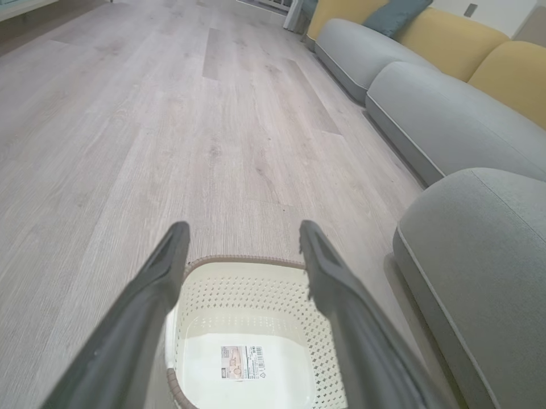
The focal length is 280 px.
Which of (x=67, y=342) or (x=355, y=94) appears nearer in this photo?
(x=67, y=342)

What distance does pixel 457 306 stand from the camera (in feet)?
1.937

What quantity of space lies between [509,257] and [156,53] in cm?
175.7

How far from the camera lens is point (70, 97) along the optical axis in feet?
3.054

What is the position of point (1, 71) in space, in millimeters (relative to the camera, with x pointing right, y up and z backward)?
(-1018, 501, -908)

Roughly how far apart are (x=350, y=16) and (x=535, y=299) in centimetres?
297.6

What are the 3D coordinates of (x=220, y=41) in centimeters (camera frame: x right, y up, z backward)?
(-41.6, 128.6, -210.2)

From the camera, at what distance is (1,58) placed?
969 millimetres

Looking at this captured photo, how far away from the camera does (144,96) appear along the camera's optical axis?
43.59 inches

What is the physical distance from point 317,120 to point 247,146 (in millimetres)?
599

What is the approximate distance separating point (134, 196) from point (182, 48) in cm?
143.9

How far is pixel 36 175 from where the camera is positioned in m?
0.649

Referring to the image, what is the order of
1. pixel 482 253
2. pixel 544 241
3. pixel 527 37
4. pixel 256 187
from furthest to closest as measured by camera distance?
pixel 527 37
pixel 256 187
pixel 482 253
pixel 544 241

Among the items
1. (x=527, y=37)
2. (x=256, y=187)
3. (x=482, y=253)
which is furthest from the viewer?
(x=527, y=37)

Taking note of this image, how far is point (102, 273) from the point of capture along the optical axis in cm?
54.1

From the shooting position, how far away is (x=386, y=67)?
1.691 metres

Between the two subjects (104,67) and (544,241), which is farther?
(104,67)

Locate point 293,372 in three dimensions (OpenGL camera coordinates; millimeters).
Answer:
(37, -314, -524)

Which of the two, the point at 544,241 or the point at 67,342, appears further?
the point at 544,241

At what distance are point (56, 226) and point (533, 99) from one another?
2.111m

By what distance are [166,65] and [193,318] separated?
1.399 metres

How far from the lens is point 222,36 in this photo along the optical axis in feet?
7.312

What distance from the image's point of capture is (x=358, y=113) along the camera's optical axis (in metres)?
1.833
